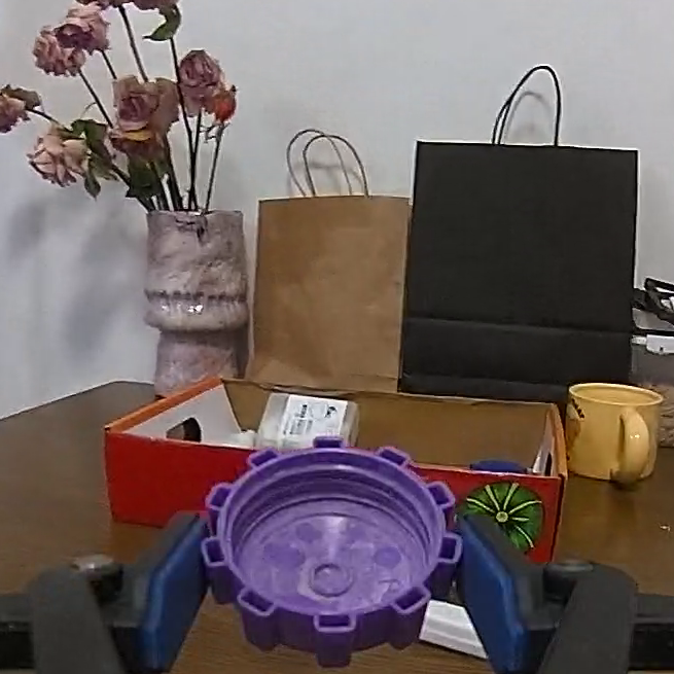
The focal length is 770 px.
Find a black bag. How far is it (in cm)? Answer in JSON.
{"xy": [523, 267], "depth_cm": 82.2}
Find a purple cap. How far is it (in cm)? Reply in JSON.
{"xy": [332, 555], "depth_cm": 13.5}
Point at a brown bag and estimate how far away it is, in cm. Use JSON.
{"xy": [332, 287], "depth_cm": 93.7}
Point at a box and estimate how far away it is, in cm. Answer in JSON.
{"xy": [169, 479], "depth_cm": 54.1}
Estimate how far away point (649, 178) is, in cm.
86.9
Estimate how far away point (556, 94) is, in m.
0.888
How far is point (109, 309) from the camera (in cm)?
111.9
